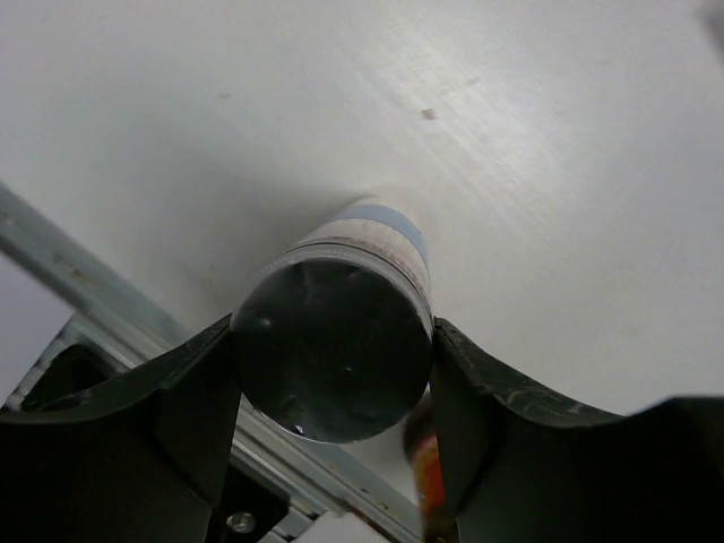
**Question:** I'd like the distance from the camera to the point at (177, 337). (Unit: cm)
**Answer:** It's 30.1cm away.

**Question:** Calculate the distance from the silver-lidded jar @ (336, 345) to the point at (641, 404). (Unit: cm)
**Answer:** Just about 29.3cm.

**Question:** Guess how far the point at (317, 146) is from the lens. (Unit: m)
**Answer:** 0.265m or so.

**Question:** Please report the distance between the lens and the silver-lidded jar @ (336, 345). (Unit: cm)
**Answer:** Its depth is about 12.2cm.

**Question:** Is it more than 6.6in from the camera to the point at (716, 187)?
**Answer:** yes

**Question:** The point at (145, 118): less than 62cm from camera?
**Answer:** yes

